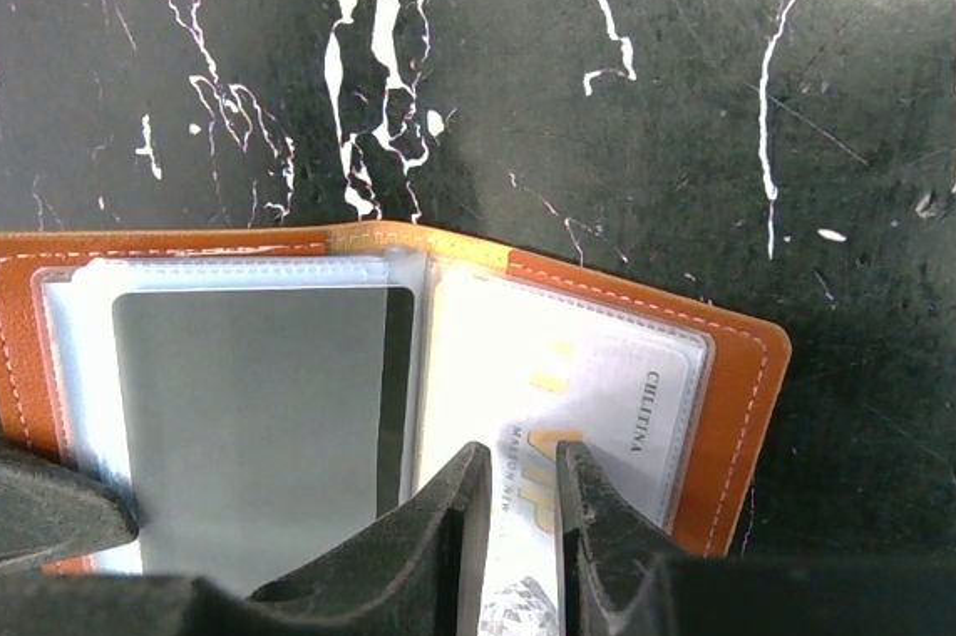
Q1. Please estimate the fingertips' distance from the grey card near [262, 372]. Give it in inches.
A1. Approx. 2.1 inches

Q2. Lateral shift needed to align the end effector with the white VIP card near [553, 369]? Give it in inches.
A2. 0.3 inches to the right

Q3. How far forward until the jaws are level with the white VIP card near [553, 369]? Give it in inches.
A3. Approx. 0.5 inches

